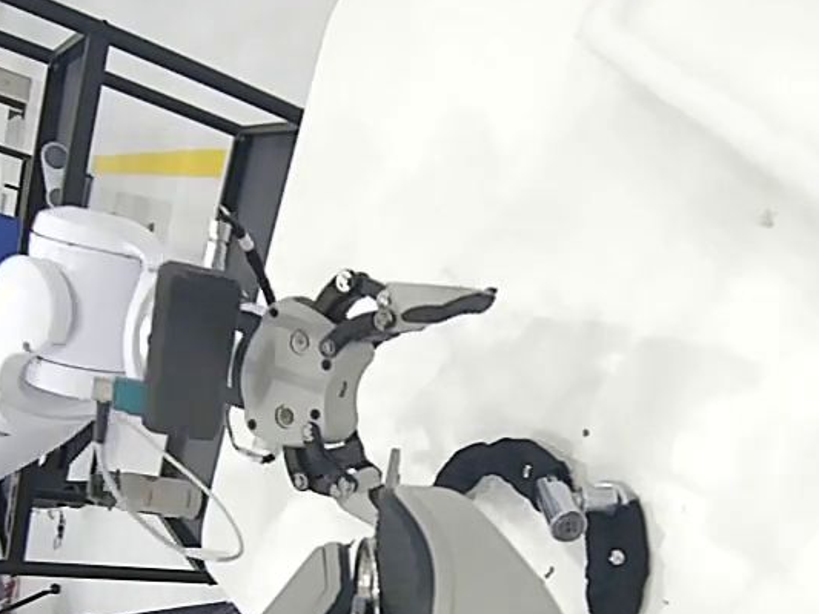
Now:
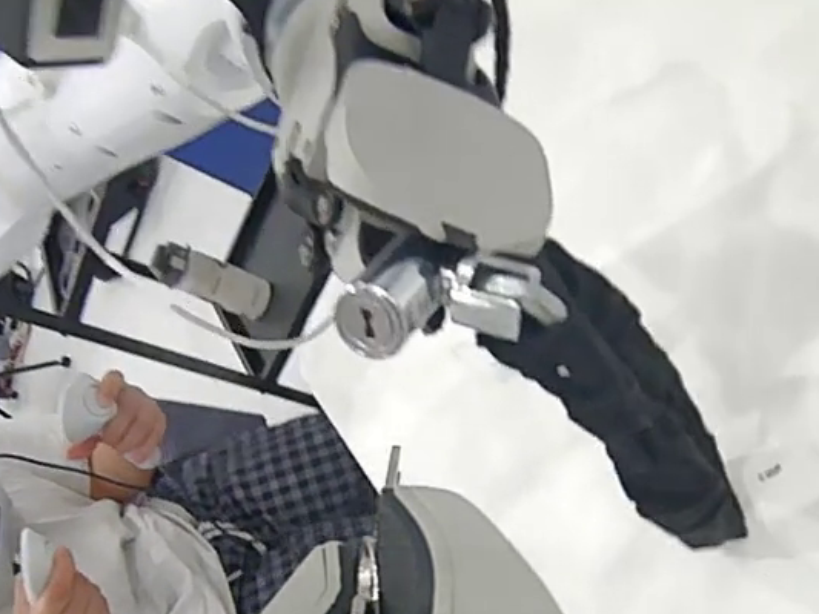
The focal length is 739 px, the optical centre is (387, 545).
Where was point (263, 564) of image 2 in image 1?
out of view
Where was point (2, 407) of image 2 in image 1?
out of view
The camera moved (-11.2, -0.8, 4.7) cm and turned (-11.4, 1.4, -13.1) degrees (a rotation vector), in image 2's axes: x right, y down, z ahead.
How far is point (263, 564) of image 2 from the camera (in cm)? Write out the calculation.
Match in image 1: out of view, so can't triangulate
Depth by eye ≈ 89.1 cm
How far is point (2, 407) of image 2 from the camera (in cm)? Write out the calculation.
Match in image 1: out of view, so can't triangulate
Depth by eye ≈ 369.6 cm
